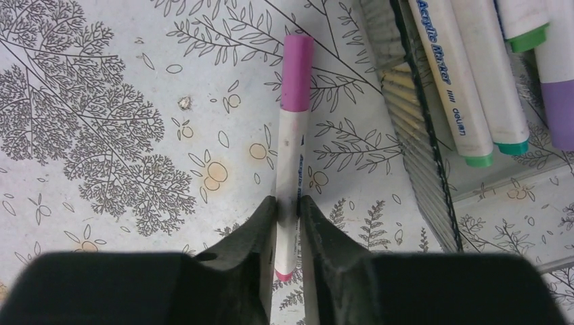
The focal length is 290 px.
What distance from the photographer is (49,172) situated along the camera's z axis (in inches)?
6.10

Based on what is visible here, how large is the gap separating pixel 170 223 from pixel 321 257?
0.117 m

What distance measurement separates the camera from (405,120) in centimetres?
10.7

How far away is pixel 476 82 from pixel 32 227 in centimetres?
23.8

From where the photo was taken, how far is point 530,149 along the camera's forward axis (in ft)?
0.445

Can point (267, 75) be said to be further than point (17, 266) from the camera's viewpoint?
No

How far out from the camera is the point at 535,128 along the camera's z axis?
0.434 feet

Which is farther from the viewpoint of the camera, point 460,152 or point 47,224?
point 47,224

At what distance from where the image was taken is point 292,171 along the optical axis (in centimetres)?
13.6

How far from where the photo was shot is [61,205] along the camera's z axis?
16.2cm

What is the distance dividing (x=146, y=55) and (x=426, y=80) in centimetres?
12.3

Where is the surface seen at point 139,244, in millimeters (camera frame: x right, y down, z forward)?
(-87, 46, 169)

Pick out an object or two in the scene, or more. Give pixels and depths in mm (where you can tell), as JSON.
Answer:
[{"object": "pink marker", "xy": [292, 149], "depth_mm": 131}, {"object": "clear tray", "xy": [420, 135]}]

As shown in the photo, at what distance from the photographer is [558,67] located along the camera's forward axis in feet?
0.349

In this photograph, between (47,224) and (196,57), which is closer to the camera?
(196,57)

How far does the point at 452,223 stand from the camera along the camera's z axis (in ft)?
0.306

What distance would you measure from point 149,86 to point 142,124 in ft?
0.064

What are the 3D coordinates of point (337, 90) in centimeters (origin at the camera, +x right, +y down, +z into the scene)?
(2.1, -3.4, 13.1)
